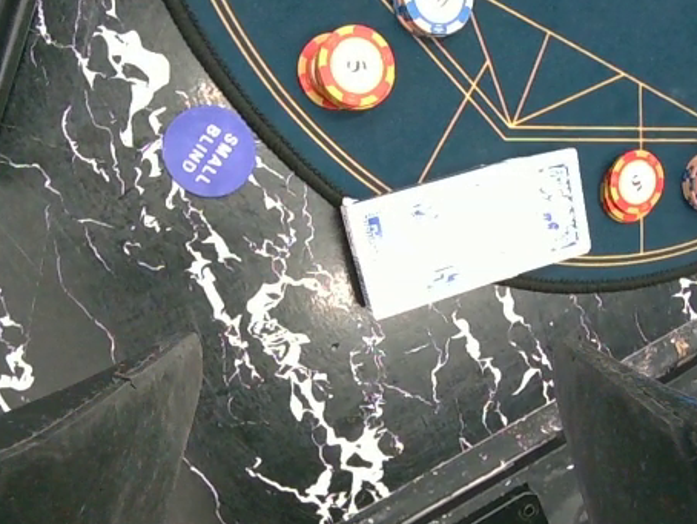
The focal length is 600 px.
In this picture, how far from the camera is the surface at x=8, y=265?
A. 21.3 inches
B. 36.5 inches
C. 7.2 inches
D. 12.4 inches
D
How far back from the lens is the surface at x=456, y=33?
A. 13.5 inches
B. 27.9 inches
A
The surface at x=383, y=357 or the surface at x=585, y=380: which one is nearer the camera?
A. the surface at x=585, y=380
B. the surface at x=383, y=357
A
